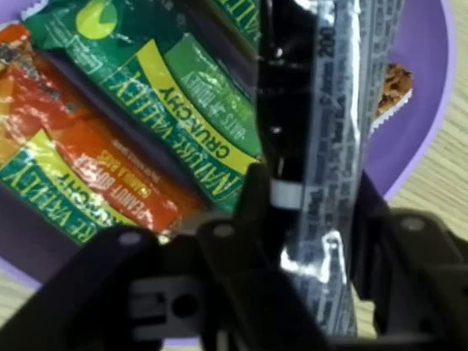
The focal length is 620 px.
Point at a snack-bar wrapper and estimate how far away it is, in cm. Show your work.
Position in the image: (45, 144)
Endpoints: (17, 195), (97, 114)
Size in the image = sqrt((97 - 17)**2 + (195 - 114)**2) = 114 px
True size ~ 3.9 cm
Depth = focal length * true size / size in the image = 620 * 3.9 / 114 = 21.2 cm
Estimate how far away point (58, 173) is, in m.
0.208
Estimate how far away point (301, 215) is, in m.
0.137
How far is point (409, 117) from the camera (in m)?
0.256
